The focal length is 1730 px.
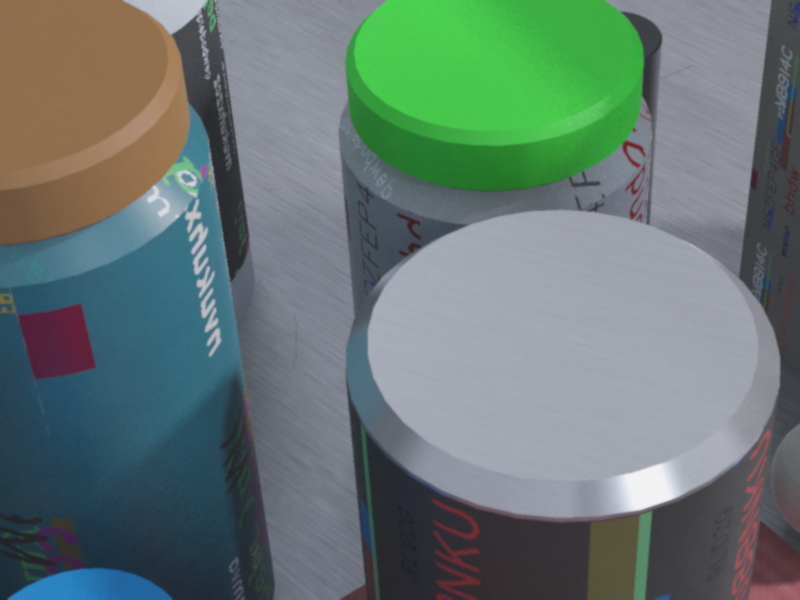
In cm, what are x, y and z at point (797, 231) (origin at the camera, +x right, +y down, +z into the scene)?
(9.5, -1.6, 41.5)

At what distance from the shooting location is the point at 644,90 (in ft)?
1.38

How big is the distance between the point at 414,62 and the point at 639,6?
0.23 meters

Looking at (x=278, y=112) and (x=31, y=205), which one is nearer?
(x=31, y=205)

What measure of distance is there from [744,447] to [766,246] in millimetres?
160

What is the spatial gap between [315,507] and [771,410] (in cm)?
15.6

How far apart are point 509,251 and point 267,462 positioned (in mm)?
135

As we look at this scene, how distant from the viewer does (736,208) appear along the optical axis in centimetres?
48.7

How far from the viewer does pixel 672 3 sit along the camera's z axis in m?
0.56

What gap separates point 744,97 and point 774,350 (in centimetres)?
24.6

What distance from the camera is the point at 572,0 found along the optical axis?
36.3 cm

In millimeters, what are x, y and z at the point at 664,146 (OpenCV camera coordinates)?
(78, -45, 509)

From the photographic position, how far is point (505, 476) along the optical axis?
27.2 centimetres

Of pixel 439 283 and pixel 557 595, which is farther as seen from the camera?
pixel 439 283

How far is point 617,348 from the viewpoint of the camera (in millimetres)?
291

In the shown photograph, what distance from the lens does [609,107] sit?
33.8cm

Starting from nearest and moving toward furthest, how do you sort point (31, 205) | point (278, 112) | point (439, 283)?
point (31, 205) → point (439, 283) → point (278, 112)

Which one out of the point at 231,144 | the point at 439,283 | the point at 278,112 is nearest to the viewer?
the point at 439,283

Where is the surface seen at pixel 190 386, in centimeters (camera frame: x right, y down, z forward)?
(-3.8, 1.6, 31.6)

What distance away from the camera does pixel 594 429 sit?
278mm

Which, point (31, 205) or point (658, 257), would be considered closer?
point (31, 205)

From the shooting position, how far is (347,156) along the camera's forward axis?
359 mm

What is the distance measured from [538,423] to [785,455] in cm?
12.6
